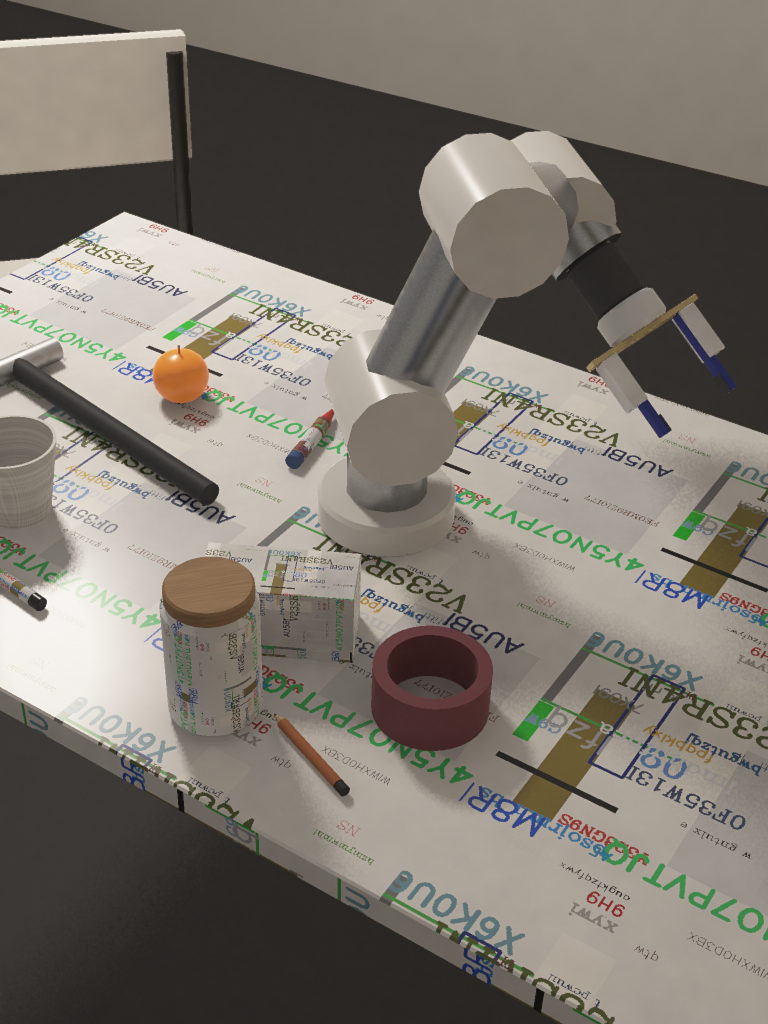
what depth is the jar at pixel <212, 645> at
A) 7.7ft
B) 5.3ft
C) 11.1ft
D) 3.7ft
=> D) 3.7ft
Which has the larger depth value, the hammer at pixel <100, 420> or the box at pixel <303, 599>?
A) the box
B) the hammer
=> B) the hammer
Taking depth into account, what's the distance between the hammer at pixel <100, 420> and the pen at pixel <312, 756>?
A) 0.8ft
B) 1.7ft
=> B) 1.7ft
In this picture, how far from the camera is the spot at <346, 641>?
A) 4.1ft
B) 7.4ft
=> A) 4.1ft
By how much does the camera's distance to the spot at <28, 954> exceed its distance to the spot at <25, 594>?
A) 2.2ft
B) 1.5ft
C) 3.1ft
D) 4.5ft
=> A) 2.2ft
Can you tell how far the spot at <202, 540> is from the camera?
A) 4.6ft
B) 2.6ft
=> A) 4.6ft
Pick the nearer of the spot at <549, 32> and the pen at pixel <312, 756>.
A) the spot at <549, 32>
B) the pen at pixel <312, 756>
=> B) the pen at pixel <312, 756>
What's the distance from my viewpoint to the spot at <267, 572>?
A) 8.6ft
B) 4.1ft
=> B) 4.1ft
